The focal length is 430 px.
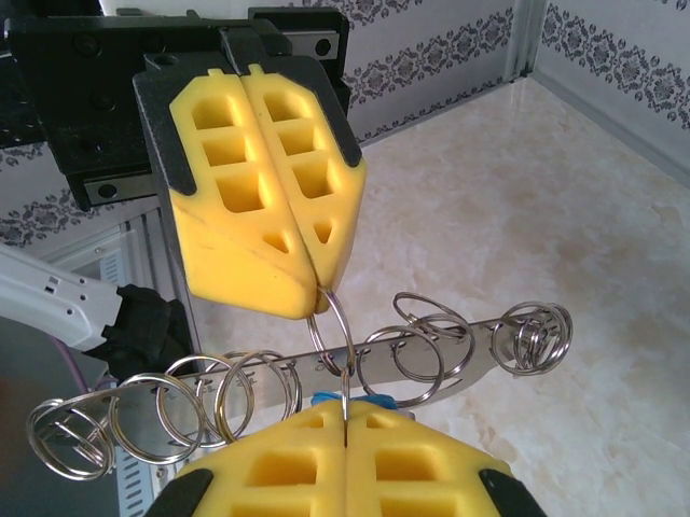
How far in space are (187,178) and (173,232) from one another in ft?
0.064

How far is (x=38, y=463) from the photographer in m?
0.518

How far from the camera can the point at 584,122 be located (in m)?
0.695

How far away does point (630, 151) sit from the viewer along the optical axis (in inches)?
25.29

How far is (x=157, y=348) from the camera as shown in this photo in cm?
46.3

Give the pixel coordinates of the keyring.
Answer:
[471,347]

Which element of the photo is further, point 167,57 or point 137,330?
point 137,330

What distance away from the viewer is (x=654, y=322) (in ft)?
1.604

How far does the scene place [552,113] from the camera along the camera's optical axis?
28.38 inches

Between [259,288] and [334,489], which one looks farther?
[259,288]

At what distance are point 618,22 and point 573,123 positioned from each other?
150 millimetres

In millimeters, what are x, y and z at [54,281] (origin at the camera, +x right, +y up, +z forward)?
(-277, -18, 399)

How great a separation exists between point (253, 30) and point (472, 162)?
24.30 inches

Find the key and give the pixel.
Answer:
(377, 400)

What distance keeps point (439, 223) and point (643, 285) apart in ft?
0.878

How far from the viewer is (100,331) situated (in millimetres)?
421

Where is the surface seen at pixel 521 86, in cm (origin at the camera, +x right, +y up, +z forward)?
(32.4, 32.5, 77.5)

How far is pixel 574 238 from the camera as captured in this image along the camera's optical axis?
0.572m

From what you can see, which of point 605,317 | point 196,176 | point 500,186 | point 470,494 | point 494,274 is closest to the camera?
point 470,494
